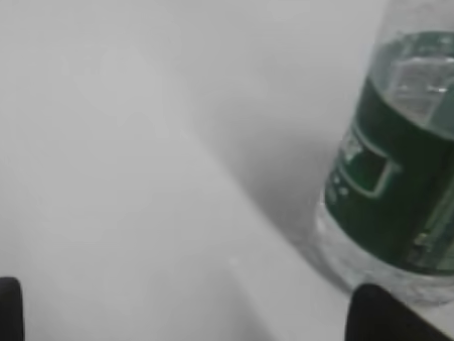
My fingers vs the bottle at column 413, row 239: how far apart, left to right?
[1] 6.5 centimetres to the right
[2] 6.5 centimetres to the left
1
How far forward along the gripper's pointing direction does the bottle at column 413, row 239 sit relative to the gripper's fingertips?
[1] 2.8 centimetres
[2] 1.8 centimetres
1
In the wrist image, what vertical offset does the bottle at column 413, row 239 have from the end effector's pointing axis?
0.2 centimetres up
